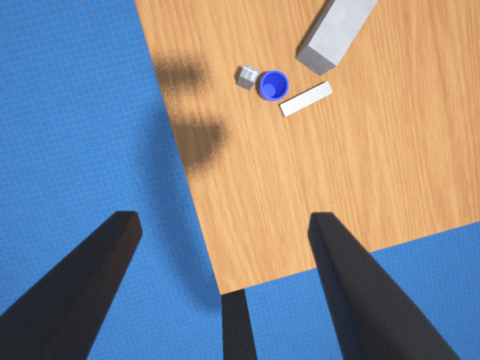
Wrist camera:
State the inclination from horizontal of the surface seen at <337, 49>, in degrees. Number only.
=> 0
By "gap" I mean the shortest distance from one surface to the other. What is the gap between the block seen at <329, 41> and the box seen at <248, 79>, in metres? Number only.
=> 0.083
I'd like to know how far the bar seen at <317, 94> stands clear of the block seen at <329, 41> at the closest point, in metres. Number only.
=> 0.014
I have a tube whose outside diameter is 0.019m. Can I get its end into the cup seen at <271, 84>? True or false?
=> True.
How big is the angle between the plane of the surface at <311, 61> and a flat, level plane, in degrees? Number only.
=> 90
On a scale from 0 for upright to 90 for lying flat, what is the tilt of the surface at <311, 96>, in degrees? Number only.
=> 90
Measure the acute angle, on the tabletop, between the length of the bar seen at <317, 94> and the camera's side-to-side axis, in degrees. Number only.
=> 26
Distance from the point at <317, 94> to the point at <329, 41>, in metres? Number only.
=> 0.085
